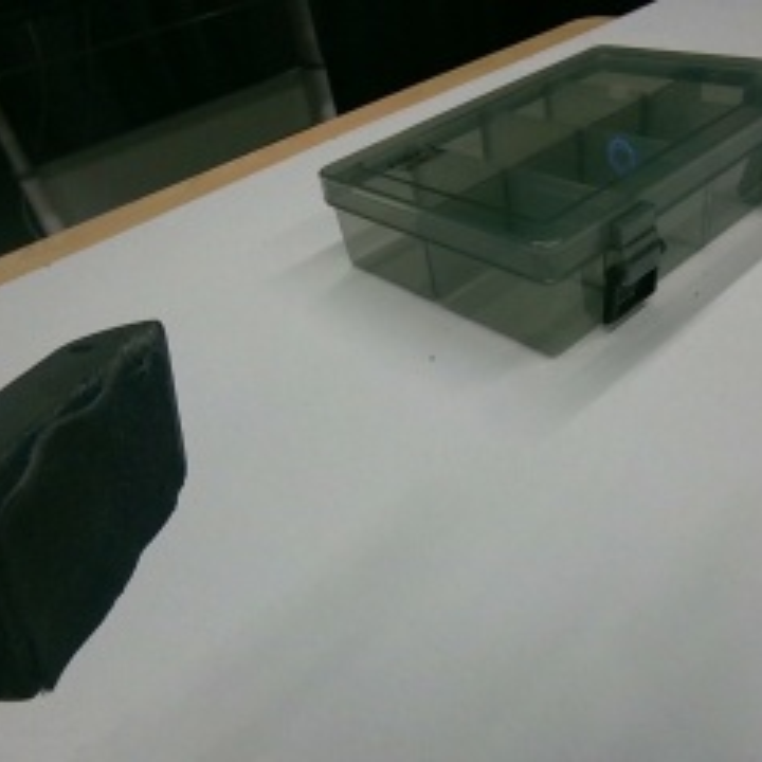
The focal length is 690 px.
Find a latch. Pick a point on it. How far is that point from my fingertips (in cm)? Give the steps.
Where the fingertips would meet: at (508, 393), depth ≈ 11.2 cm
Latch: at (636, 246), depth ≈ 24.0 cm
Forward = object depth - fingertip depth = 24.0 - 11.2 = 12.8 cm
Right of the fingertips ≈ 5.6 cm
Down from the fingertips ≈ -4.9 cm
Total distance = √(forward² + right² + down²) = √(12.8² + 5.6² + (-4.9)²) = 14.8 cm
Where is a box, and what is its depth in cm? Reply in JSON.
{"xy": [585, 134], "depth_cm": 30.4}
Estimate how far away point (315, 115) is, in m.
1.847
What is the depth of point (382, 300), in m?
0.298
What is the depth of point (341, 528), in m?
0.199
